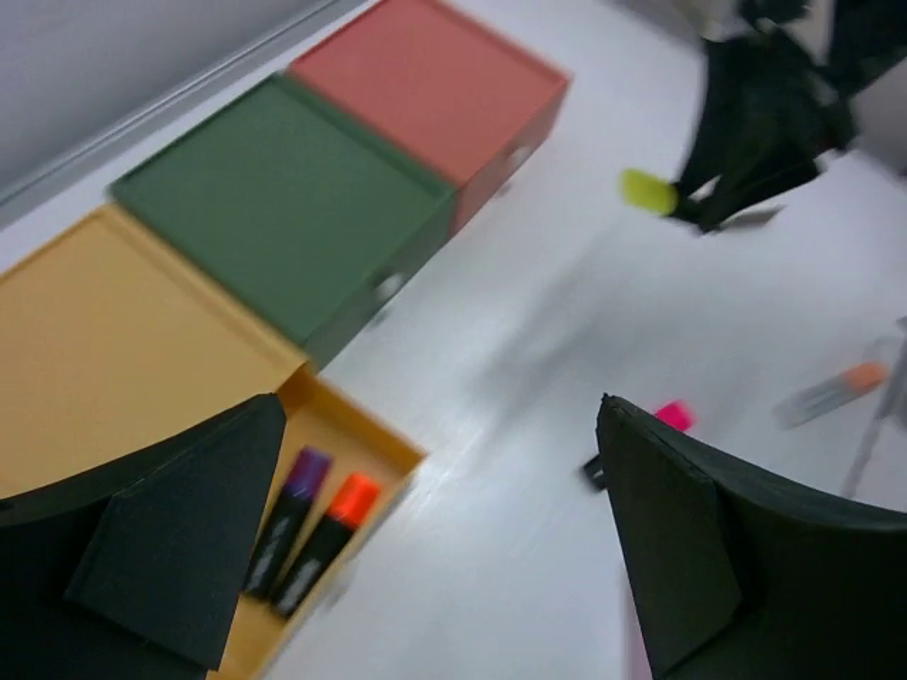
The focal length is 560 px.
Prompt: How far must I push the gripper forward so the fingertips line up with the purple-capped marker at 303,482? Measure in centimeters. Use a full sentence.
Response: The remaining forward travel before the fingers are even with the purple-capped marker at 303,482 is 9.5 cm.

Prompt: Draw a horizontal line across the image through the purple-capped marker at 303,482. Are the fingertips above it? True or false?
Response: True.

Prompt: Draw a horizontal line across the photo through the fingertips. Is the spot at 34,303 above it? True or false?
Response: True.

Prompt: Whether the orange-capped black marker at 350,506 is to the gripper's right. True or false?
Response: false

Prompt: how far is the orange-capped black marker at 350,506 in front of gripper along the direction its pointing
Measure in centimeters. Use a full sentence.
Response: Depth-wise, along the approach, the orange-capped black marker at 350,506 lies in front of the fingers by 8.2 cm.

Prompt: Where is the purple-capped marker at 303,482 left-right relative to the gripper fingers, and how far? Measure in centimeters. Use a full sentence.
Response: Laterally, the purple-capped marker at 303,482 lies away from the gripper tips by 10.2 cm to the left.

